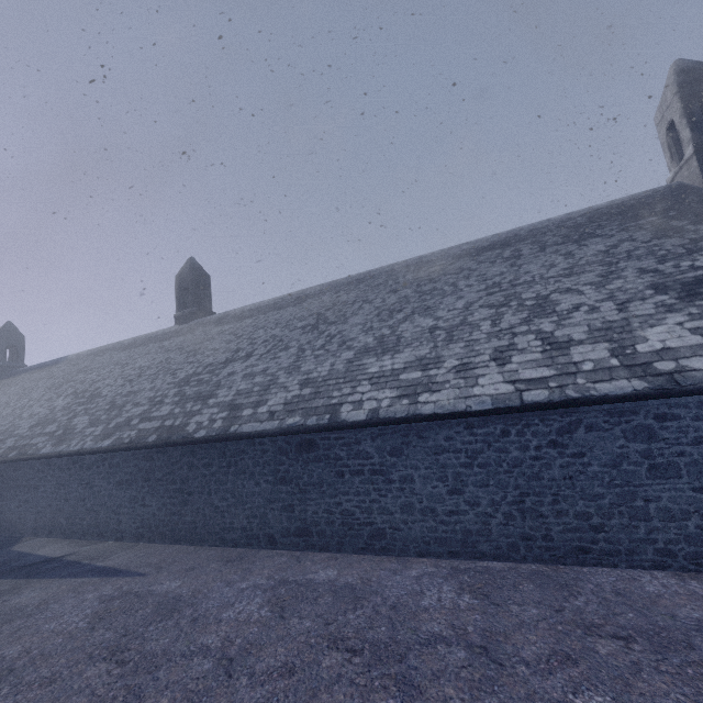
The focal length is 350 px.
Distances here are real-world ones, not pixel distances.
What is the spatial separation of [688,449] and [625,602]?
2.63 metres

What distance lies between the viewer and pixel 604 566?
599 centimetres

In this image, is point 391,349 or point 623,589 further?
point 391,349

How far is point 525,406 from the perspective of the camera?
21.6 feet

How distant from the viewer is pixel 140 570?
832cm

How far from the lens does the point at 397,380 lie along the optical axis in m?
8.55

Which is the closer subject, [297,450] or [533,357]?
[533,357]

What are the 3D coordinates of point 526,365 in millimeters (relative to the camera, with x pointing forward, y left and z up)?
(7363, -3670, -288)

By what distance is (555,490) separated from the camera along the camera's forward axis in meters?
6.39

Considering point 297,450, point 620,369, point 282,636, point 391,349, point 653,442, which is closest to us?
point 282,636

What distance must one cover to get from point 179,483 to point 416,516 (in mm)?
6907

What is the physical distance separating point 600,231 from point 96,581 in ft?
53.2

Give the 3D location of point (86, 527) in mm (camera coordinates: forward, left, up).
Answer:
(11578, 8738, -5807)

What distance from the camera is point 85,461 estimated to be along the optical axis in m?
12.0

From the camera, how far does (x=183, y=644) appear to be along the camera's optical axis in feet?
17.2

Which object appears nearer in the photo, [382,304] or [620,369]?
[620,369]

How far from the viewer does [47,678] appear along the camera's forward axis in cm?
483

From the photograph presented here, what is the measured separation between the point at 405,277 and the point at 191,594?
37.6 feet

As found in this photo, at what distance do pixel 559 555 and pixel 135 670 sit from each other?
6.84 meters

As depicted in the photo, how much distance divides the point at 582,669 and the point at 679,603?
2.14 metres

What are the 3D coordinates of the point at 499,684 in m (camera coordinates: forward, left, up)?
(3.83, -1.61, -3.63)

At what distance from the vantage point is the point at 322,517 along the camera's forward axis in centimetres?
820

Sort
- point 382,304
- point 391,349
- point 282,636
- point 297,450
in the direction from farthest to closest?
point 382,304 > point 391,349 > point 297,450 > point 282,636
